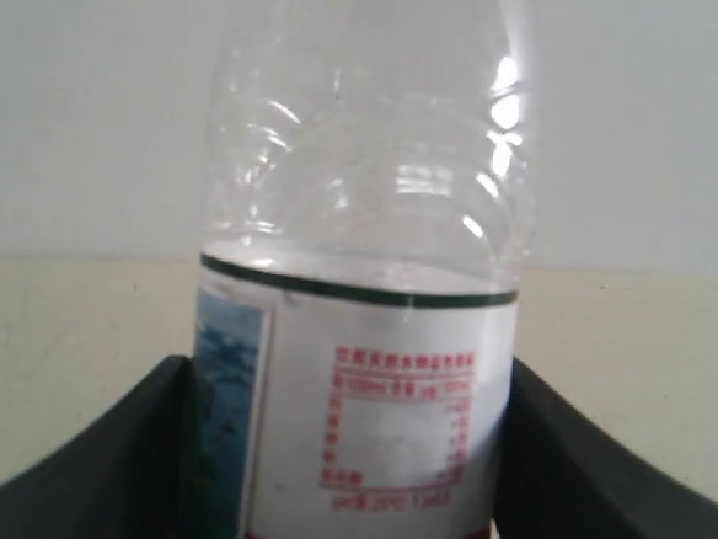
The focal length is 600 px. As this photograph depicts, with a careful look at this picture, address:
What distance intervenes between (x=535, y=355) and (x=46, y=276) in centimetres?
29.7

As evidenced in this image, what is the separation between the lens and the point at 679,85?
385mm

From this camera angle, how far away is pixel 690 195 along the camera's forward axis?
17.15 inches

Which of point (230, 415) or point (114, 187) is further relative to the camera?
point (114, 187)

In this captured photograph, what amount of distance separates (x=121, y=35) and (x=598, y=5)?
0.876ft

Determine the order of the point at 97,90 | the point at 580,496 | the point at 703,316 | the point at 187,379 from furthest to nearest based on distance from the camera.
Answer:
1. the point at 703,316
2. the point at 97,90
3. the point at 187,379
4. the point at 580,496

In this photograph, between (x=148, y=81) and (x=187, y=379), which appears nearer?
(x=187, y=379)

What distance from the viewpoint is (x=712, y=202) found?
1.451 ft

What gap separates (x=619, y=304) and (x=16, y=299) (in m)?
0.38

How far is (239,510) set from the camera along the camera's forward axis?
0.09 metres

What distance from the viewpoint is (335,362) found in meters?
0.08

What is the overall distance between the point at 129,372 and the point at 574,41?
309mm

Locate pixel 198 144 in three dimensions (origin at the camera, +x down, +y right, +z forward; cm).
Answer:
(-7.4, -9.5, 35.5)

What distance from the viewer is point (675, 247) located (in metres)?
0.46

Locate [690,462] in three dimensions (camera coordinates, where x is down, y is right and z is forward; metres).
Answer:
(0.091, 0.158, 0.300)

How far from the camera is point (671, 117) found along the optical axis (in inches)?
15.67

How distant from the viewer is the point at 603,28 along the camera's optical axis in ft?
1.17

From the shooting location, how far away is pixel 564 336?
38.3cm

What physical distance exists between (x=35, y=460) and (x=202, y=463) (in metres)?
0.20

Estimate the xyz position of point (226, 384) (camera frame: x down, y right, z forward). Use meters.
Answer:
(0.017, -0.019, 0.088)

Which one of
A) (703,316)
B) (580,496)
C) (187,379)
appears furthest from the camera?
(703,316)

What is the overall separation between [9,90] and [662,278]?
45.7 centimetres

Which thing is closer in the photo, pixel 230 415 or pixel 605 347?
pixel 230 415
